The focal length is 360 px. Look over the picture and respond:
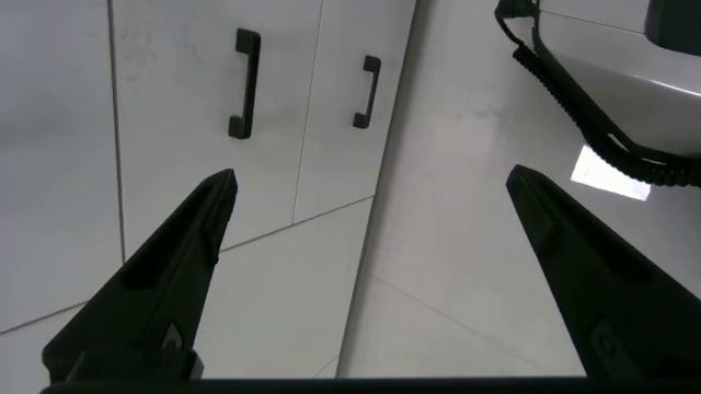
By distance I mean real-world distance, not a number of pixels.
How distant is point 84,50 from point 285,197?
237mm

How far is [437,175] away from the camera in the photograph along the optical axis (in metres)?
0.673

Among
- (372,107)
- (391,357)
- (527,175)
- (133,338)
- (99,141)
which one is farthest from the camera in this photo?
(391,357)

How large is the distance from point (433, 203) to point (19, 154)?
0.595m

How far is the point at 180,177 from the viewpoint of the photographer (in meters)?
0.320

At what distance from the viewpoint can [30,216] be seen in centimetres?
24.7

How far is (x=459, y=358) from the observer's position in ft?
2.373

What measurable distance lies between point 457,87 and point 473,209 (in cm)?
21.9

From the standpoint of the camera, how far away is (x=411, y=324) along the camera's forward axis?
778 mm

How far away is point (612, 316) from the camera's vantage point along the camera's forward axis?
0.258 feet

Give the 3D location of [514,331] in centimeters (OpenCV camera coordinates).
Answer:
(30.1, 22.8, 64.4)

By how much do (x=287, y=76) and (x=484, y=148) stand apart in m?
0.388

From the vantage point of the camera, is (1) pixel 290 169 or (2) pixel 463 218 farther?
(2) pixel 463 218

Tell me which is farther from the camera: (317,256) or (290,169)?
(317,256)

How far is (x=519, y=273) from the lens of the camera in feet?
2.030

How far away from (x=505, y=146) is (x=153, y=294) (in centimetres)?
61.4

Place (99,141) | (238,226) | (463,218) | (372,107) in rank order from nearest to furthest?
(99,141)
(238,226)
(372,107)
(463,218)

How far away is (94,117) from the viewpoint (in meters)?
0.254

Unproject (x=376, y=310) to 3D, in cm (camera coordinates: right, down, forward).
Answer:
(6.5, 24.0, 81.6)

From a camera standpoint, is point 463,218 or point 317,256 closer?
point 317,256

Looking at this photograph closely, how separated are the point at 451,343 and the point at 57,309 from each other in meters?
0.659

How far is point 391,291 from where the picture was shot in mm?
788

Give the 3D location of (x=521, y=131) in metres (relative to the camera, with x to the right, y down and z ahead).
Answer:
(0.282, -0.119, 0.575)
